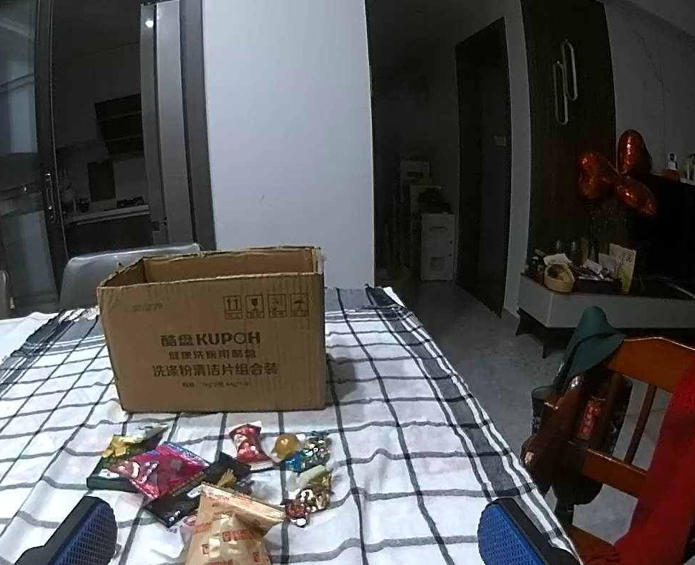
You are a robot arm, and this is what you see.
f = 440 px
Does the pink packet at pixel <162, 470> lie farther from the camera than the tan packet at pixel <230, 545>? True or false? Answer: True
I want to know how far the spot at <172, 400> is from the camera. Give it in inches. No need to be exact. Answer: 17 in
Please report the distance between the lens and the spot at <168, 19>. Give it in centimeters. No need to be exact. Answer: 153 cm
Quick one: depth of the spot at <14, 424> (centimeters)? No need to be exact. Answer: 40 cm
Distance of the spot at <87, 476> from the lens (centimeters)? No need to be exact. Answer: 33 cm
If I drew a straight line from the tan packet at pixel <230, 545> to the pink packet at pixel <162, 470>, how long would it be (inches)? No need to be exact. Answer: 4 in
